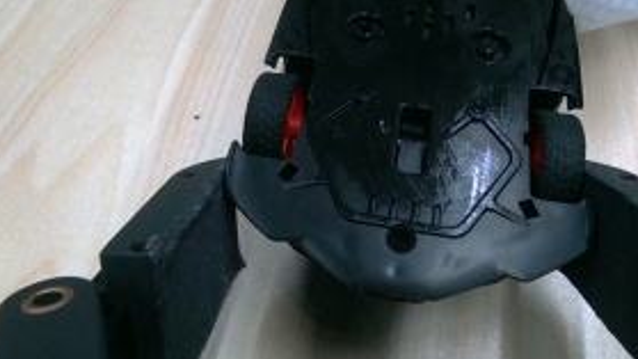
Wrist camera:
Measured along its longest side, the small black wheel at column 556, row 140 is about 1.5cm.
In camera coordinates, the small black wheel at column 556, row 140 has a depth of 8.2cm.
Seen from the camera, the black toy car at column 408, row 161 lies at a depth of 8.2cm.
